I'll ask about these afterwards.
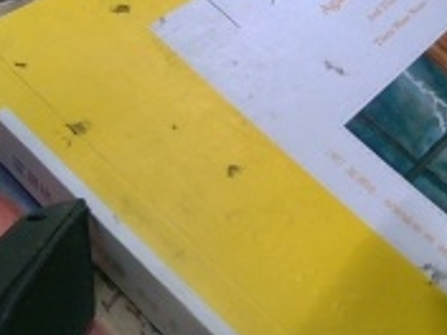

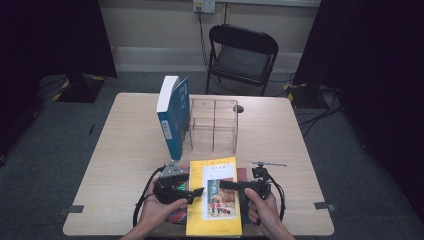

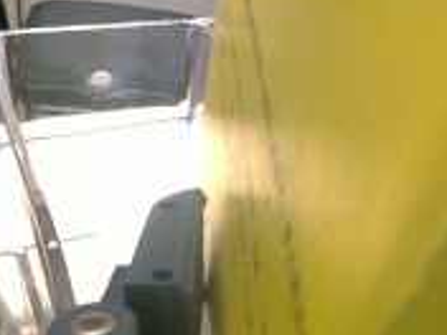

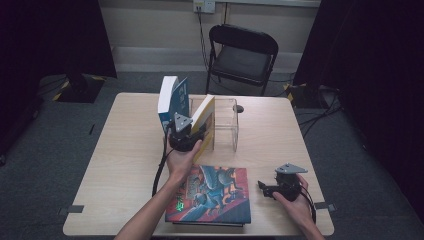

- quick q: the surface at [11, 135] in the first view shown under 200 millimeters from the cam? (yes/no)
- Yes
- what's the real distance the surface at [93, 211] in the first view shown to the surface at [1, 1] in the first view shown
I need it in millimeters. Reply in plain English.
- A string stretched from the surface at [93, 211] in the first view shown to the surface at [1, 1] in the first view shown would measure 180 millimeters.
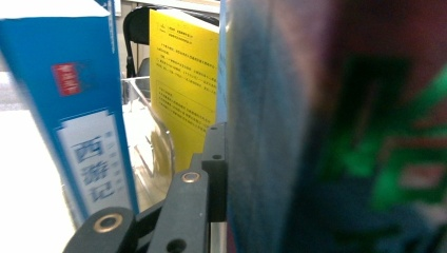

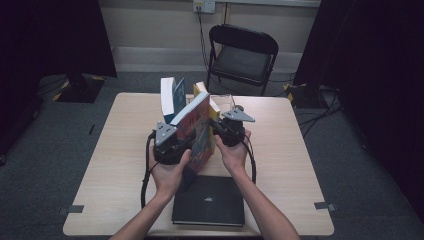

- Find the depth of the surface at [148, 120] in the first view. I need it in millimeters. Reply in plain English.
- The camera is separated from the surface at [148, 120] in the first view by 102 millimeters.
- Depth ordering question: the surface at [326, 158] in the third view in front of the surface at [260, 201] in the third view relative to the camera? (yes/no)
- Yes
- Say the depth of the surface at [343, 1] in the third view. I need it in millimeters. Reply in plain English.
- The picture puts the surface at [343, 1] in the third view at a depth of 67 millimeters.
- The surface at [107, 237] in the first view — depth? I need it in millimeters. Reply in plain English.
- Along the camera's viewing axis, the surface at [107, 237] in the first view is 88 millimeters out.
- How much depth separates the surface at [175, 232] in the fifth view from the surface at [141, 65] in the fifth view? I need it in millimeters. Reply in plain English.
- The depth offset of the surface at [141, 65] in the fifth view relative to the surface at [175, 232] in the fifth view is 1146 millimeters.
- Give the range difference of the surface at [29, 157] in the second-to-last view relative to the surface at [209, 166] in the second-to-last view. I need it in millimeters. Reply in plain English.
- From the viewpoint, the surface at [29, 157] in the second-to-last view is farther than the surface at [209, 166] in the second-to-last view by approximately 227 millimeters.
